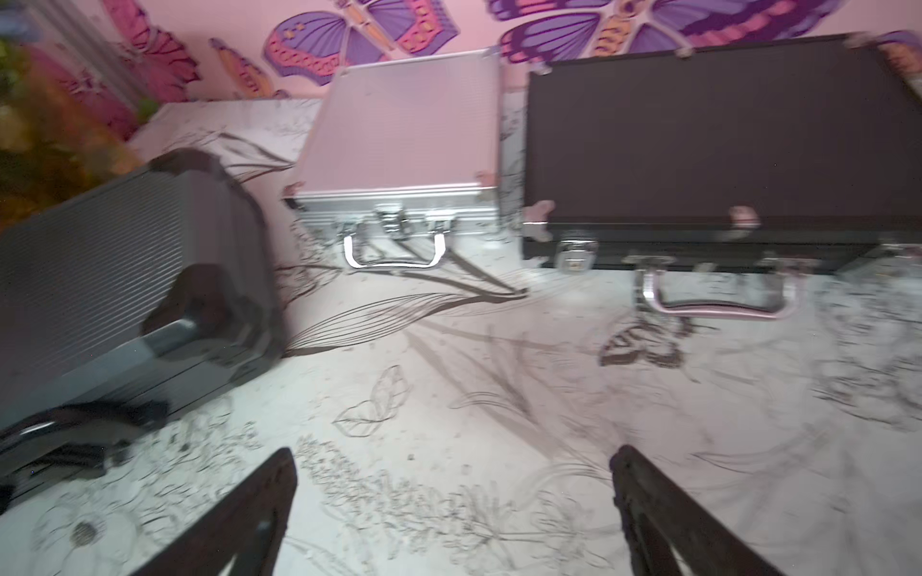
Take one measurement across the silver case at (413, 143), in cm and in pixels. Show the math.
Actual size ≈ 20.7 cm
Endpoints: (303, 149), (498, 140)
Size in the image = √((498 − 303)² + (149 − 140)²) = 195 px
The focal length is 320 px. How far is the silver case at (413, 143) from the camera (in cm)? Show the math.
Depth = focal length × actual size ÷ size in the image = 320 × 20.7 ÷ 195 = 34.0 cm
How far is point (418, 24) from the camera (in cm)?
42.5
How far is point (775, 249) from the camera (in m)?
0.237
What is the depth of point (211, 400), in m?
0.295
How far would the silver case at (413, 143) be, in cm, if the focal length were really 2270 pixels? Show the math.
Depth = focal length × actual size ÷ size in the image = 2270 × 20.7 ÷ 195 = 241.0 cm
